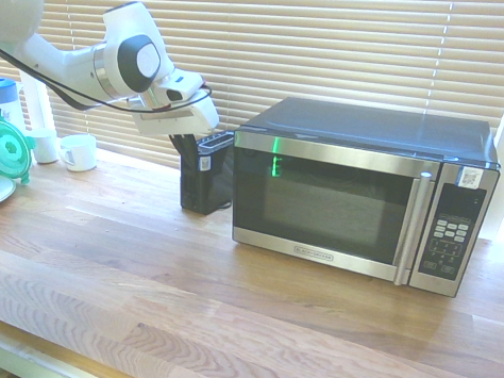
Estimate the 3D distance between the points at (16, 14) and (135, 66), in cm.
20.4
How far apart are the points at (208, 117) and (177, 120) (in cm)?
8.1
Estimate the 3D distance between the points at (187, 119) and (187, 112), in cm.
1.6
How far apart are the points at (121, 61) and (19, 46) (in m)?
0.150
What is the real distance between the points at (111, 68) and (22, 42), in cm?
14.6
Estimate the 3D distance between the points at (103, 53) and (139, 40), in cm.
6.2
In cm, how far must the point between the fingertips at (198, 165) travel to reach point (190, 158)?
3.1
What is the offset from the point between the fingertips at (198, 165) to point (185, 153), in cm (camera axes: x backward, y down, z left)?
2.6, -2.1, 2.6
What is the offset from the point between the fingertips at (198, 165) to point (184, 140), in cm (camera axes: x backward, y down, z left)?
5.6, -4.5, 2.5
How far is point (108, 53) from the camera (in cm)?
66.0
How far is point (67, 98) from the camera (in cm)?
72.2
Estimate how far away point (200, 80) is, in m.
0.778
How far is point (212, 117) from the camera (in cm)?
79.6
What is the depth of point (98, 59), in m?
0.668
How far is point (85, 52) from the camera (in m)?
0.688
